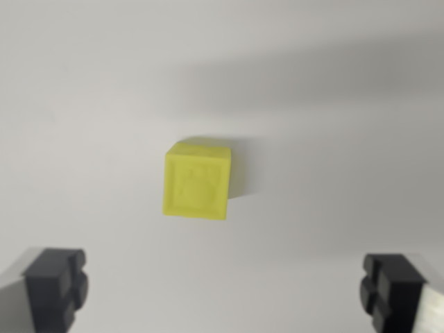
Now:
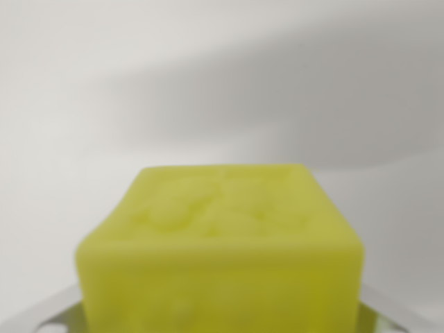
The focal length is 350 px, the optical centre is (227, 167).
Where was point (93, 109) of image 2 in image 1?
[122, 128]
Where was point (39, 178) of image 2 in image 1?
[82, 167]
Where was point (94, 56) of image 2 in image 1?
[127, 97]
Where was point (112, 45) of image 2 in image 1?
[138, 92]
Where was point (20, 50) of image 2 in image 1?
[83, 89]
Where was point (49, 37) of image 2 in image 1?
[102, 84]
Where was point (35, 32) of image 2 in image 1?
[94, 80]
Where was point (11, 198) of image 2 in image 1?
[62, 177]
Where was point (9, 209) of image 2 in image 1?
[59, 185]
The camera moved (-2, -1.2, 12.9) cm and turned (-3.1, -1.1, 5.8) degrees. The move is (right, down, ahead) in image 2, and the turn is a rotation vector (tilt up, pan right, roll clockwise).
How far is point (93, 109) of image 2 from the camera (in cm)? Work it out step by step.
In image 1: (122, 128)
Lens distortion: small
Corrected for the turn = (122, 128) rotated by (3.1, 1.1, -5.8) degrees = (124, 120)
Shift in x = 124 - 93 = 31 px
Pixels from centre = 124 - 227 = -103 px
Depth = (focal length * move right - pixels from centre * move ahead) / shift = (350 * (-2) - (-103) * 12.9) / 31 = (-700 - (-1328.7)) / 31 = 628.7 / 31 = 20.3 cm
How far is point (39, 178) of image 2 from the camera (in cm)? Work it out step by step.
In image 1: (82, 167)
Lens distortion: small
Corrected for the turn = (82, 167) rotated by (3.1, 1.1, -5.8) degrees = (90, 162)
Shift in x = 90 - 39 = 51 px
Pixels from centre = 90 - 227 = -137 px
Depth = (focal length * move right - pixels from centre * move ahead) / shift = (350 * (-2) - (-137) * 12.9) / 51 = (-700 - (-1767.3)) / 51 = 1067.3 / 51 = 20.9 cm
